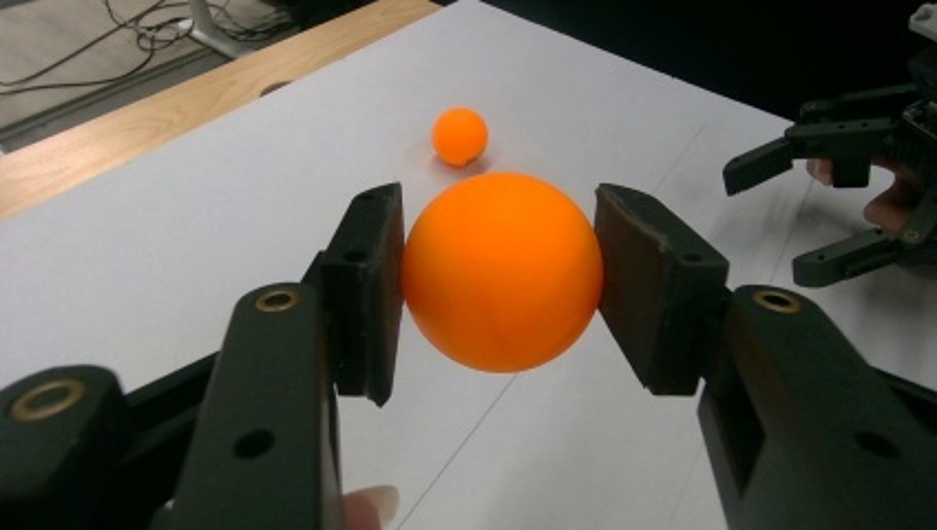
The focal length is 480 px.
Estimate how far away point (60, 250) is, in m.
0.28
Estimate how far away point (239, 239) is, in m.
0.29
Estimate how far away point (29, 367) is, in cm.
23.1
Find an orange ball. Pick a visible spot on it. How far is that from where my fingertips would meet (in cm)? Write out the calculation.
Where the fingertips would meet: at (489, 244), depth ~ 10.8 cm
Orange ball: at (460, 129), depth ~ 32.9 cm
Forward = object depth - fingertip depth = 32.9 - 10.8 = 22.1 cm
Right of the fingertips ~ -1.0 cm
Down from the fingertips ~ -8.9 cm
Distance = sqrt(forward**2 + right**2 + down**2) = sqrt(22.1**2 + (-1.0)**2 + (-8.9)**2) = 23.8 cm
